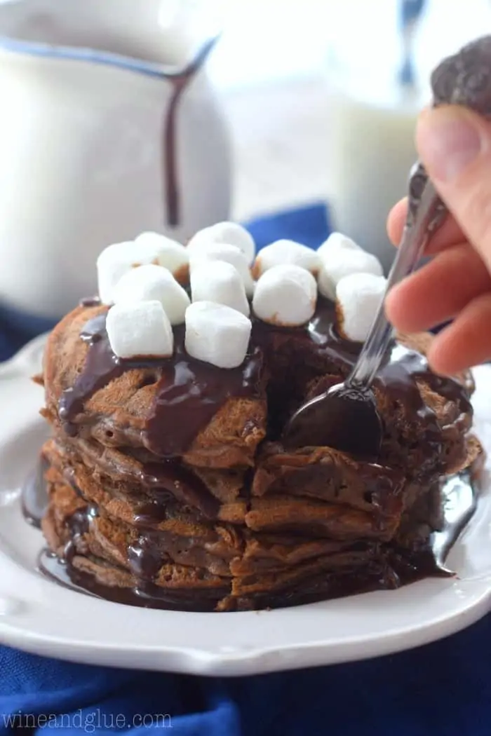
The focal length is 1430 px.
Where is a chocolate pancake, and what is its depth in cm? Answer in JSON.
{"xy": [234, 476], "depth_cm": 33.7}
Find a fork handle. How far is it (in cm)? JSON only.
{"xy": [400, 271], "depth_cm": 31.8}
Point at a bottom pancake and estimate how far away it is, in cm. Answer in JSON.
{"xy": [225, 559], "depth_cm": 33.8}
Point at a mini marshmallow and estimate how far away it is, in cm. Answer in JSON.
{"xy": [153, 291], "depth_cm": 34.7}
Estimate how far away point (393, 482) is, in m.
0.334
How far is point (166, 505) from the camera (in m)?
0.341
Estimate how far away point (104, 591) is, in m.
0.344
